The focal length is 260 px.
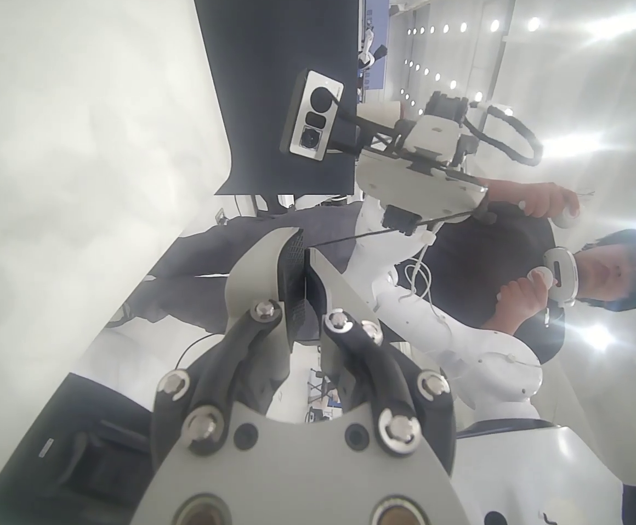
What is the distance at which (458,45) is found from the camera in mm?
5322

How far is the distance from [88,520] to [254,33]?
118.0cm

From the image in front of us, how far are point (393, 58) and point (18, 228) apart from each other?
25.238ft

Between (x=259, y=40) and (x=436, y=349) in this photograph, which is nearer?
(x=436, y=349)

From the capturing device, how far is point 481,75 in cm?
496.0

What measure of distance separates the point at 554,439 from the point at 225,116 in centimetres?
87.0

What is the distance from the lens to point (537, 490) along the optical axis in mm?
278

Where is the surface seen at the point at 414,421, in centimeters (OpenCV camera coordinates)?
(2.3, 3.8, 6.3)

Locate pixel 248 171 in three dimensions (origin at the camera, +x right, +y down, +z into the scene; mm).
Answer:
(-199, -260, 730)

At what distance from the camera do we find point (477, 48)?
4.927m

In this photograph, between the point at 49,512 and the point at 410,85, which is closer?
the point at 49,512

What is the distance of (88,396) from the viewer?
574 mm

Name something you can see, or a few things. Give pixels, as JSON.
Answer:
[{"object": "zip tie", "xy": [359, 236]}]

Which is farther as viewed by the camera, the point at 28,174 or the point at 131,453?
the point at 131,453

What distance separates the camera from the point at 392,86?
619.8 centimetres

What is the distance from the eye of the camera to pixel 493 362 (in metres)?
0.432

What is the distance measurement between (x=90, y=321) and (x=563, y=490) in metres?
0.534

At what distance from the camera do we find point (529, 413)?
397 millimetres
